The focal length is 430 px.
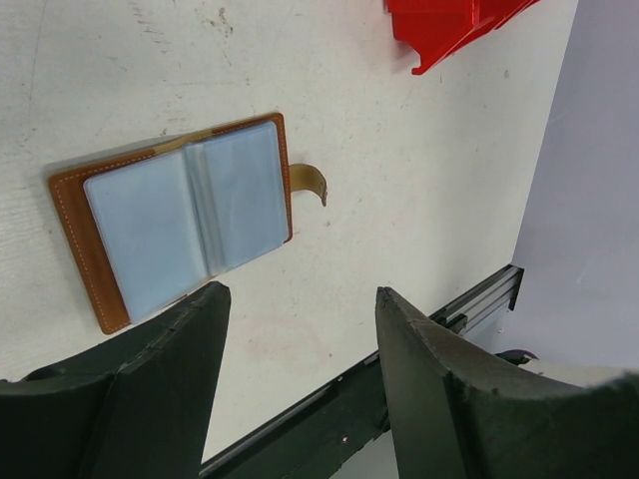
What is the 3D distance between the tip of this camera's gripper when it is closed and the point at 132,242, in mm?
147

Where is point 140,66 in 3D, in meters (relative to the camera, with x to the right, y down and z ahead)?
(-0.098, -0.094, 0.234)

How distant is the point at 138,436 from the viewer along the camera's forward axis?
75 mm

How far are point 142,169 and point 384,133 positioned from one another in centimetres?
23.5

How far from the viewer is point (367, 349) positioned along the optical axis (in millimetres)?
518

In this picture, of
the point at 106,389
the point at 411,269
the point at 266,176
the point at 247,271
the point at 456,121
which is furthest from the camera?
the point at 411,269

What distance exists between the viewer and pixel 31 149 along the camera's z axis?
21.1cm

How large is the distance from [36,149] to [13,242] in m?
0.050

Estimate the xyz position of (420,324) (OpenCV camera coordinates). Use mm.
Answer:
(25, 21, 105)

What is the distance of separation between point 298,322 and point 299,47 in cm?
23.6

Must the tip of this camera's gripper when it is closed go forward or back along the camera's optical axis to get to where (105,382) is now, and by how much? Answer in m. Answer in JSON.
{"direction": "back", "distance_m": 0.083}

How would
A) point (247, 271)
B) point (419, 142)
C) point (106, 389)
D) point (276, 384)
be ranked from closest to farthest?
point (106, 389)
point (247, 271)
point (276, 384)
point (419, 142)

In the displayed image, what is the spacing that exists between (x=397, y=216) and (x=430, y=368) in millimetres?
395

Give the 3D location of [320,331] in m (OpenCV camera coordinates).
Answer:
(0.001, 0.093, 0.436)

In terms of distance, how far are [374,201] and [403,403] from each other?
337 millimetres

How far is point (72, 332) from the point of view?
255mm

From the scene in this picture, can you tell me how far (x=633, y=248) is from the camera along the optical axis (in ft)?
2.186

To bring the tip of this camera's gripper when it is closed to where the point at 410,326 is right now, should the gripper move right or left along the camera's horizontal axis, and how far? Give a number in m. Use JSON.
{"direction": "right", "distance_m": 0.028}

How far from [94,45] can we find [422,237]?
398mm

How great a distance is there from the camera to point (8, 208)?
8.35 inches

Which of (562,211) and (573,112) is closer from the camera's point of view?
(573,112)

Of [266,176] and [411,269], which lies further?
[411,269]

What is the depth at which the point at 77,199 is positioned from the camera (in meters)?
0.230

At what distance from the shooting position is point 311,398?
47.1 centimetres

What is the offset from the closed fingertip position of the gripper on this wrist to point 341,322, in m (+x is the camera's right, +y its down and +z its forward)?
(0.030, 0.070, 0.309)

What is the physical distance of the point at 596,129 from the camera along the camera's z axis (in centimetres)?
65.7

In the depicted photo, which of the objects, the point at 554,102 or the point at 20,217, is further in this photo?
the point at 554,102
